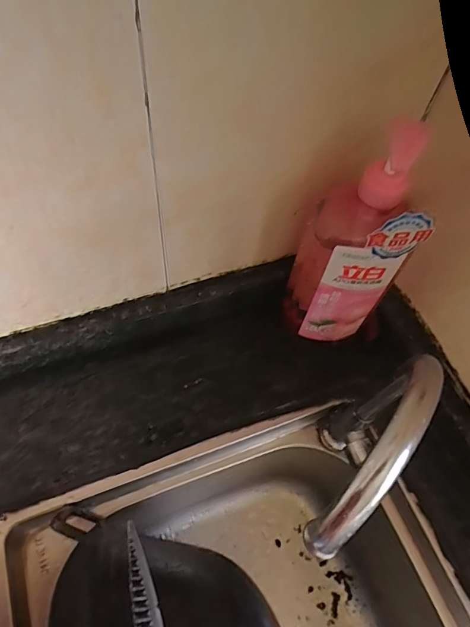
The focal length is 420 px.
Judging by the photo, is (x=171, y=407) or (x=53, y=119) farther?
(x=171, y=407)

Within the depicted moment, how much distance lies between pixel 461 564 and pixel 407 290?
0.27m

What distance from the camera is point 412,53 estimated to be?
1.032ft

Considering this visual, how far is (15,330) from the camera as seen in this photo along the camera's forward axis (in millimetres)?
418

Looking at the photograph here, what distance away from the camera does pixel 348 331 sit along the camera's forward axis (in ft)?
1.53

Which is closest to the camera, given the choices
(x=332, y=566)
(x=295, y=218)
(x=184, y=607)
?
(x=184, y=607)

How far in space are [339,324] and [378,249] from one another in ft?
0.40

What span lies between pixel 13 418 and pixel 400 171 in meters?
0.42

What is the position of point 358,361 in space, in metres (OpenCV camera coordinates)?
(0.137, 0.053, 0.474)

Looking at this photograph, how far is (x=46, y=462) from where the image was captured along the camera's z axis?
16.11 inches

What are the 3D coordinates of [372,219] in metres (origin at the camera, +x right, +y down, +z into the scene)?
(0.113, -0.077, 0.348)

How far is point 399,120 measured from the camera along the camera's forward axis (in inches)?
11.66

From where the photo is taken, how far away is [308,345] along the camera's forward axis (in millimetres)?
482

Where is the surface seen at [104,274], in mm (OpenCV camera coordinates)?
(-121, -37, 393)

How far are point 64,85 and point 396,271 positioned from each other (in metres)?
0.29

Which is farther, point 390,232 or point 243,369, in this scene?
point 243,369

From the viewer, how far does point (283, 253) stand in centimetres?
47.3

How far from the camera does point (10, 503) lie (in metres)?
0.39

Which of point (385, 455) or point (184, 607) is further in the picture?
point (184, 607)

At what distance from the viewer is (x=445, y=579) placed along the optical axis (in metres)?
0.40

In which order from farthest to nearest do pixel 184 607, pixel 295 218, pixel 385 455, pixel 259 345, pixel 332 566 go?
pixel 332 566
pixel 259 345
pixel 295 218
pixel 184 607
pixel 385 455

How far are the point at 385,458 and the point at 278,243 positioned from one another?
0.28 meters

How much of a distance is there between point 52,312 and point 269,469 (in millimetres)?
342
